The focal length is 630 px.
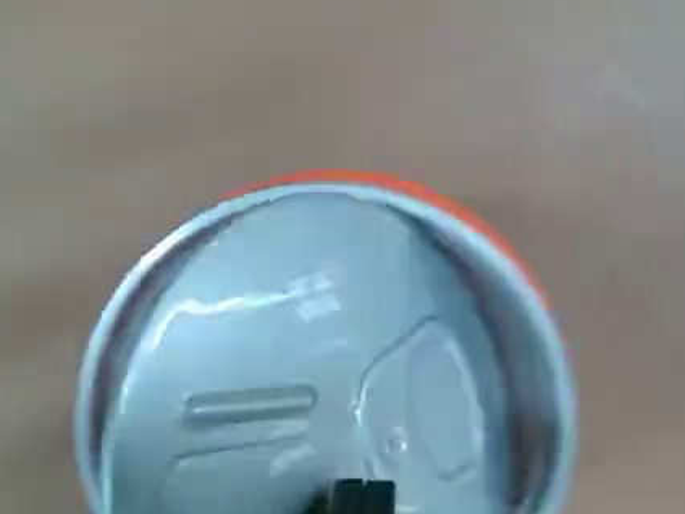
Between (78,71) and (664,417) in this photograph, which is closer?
(664,417)

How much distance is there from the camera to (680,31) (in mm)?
385

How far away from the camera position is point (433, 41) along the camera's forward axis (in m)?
0.400

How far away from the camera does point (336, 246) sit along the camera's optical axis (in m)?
0.173

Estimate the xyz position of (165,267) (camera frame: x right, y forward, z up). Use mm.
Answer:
(-46, 170, -3)

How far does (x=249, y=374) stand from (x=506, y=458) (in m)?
0.079

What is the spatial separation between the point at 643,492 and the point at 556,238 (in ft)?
0.589

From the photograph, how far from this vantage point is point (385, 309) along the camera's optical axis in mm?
174

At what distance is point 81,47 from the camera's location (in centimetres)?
42.2

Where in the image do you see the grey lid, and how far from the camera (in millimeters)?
(294, 398), 169 millimeters

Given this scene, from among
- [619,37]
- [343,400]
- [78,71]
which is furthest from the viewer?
[78,71]

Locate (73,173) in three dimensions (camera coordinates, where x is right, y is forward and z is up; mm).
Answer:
(-173, 424, 53)

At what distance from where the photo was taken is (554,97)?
0.393 metres

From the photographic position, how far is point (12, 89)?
427 millimetres

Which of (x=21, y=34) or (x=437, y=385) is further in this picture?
(x=21, y=34)

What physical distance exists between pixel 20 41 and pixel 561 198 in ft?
1.186

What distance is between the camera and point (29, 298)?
428 millimetres

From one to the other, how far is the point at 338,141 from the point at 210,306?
25.4 cm
